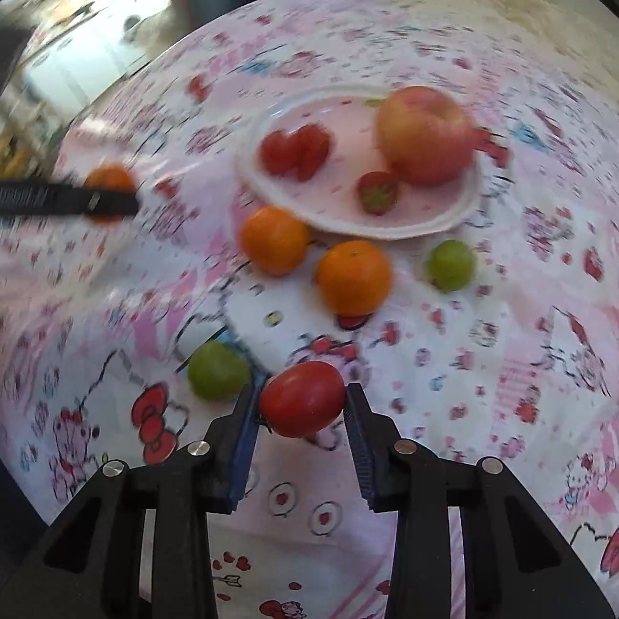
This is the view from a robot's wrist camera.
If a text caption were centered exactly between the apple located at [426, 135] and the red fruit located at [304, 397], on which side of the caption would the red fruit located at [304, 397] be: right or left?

left

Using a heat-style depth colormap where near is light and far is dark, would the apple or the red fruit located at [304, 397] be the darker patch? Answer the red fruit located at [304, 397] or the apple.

the apple

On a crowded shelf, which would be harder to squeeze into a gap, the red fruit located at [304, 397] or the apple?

the apple

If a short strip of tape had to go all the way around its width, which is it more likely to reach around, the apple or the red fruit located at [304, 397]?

the red fruit

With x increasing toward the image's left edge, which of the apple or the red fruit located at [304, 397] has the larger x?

the red fruit

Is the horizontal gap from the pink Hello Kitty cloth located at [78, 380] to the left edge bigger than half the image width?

no

